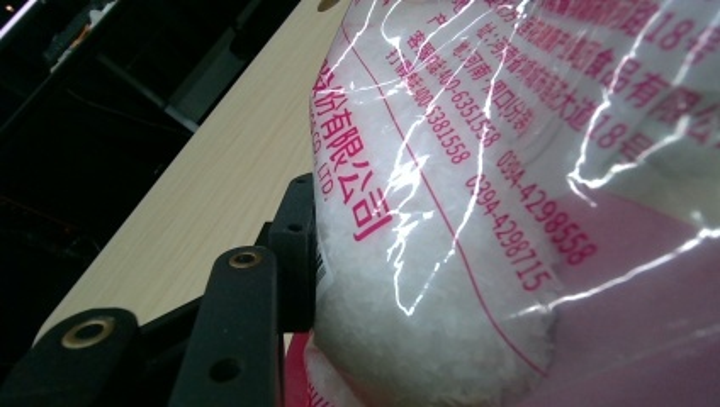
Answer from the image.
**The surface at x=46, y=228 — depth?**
Maybe 143.6 cm.

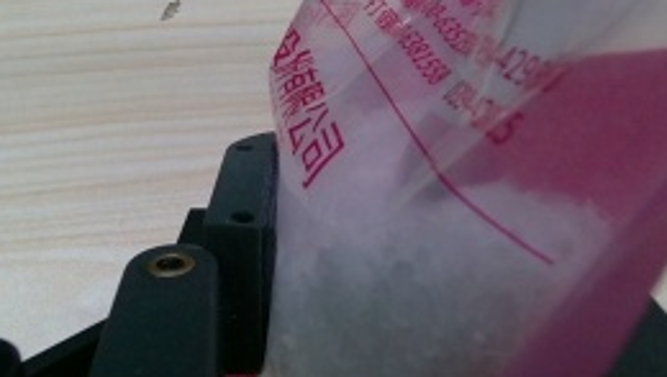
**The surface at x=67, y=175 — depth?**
Maybe 17.4 cm.

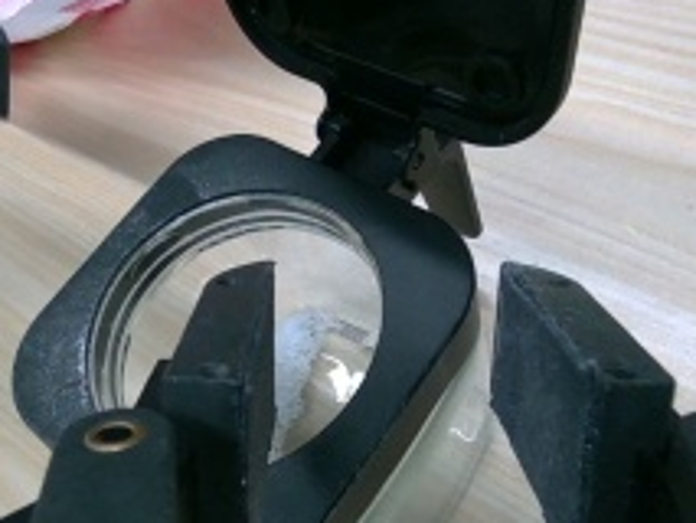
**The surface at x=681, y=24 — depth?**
Maybe 24.5 cm.

